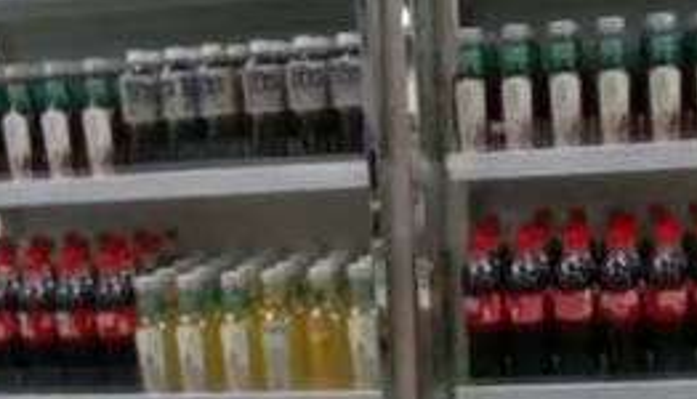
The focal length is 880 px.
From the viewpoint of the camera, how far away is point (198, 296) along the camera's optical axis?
4.848 ft

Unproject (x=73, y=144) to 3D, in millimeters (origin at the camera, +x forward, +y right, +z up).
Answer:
(1550, -444, 85)

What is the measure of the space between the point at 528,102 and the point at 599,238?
34.5 cm

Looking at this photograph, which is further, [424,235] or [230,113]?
[230,113]

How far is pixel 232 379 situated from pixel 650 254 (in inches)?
27.40

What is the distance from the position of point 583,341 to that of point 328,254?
53.3cm

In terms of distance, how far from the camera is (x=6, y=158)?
5.234ft

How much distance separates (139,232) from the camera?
179.3 cm

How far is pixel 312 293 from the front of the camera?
142.3 centimetres

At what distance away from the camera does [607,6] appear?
157.8 cm

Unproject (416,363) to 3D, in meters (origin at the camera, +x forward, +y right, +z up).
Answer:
(1.260, 0.100, -0.237)

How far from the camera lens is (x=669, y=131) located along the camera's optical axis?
127.6cm

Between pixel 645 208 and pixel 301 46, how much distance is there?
0.669 meters

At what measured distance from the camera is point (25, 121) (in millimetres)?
1558

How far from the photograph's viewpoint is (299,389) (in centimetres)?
141.6

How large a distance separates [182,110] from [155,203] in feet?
1.204

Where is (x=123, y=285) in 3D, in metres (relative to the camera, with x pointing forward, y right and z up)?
(1.505, -0.360, -0.145)

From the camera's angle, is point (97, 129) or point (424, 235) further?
point (97, 129)

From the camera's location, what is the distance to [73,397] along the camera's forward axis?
4.910 ft

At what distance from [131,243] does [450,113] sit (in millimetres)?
712
